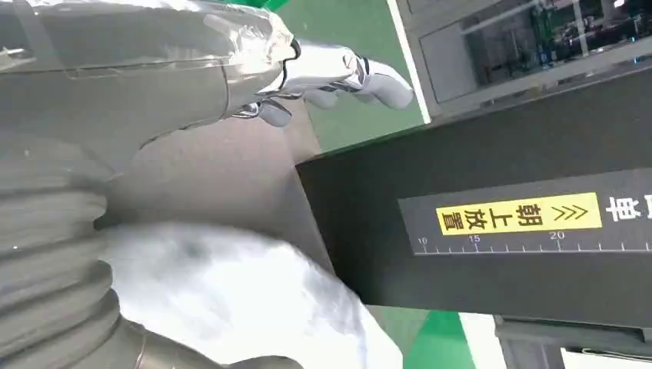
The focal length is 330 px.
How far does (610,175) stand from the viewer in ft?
0.57

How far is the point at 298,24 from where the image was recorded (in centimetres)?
35.9

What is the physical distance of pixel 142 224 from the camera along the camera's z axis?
0.624ft

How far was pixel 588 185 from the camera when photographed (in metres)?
0.18

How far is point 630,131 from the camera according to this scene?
163mm

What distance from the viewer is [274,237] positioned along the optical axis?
0.882 feet

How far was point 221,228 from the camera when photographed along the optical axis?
0.23 metres

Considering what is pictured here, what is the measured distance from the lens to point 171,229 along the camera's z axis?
20.1cm
